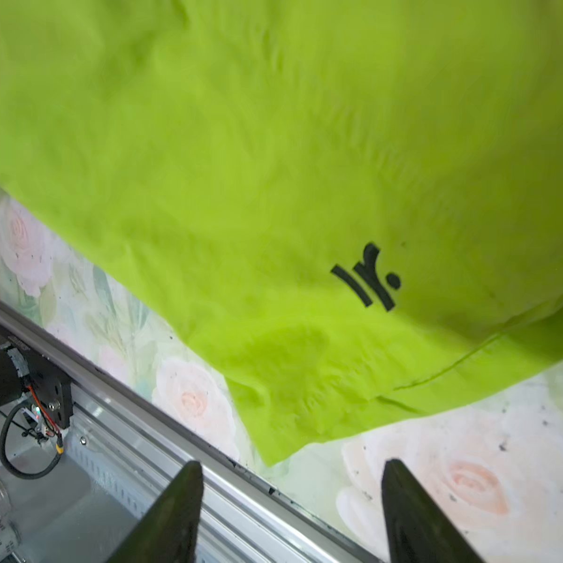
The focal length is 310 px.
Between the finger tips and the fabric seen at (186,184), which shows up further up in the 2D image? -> the fabric seen at (186,184)
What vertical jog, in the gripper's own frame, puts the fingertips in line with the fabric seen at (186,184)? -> up by 6.6 cm
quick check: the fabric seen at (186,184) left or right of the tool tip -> left
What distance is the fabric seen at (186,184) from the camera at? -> 13.8 cm
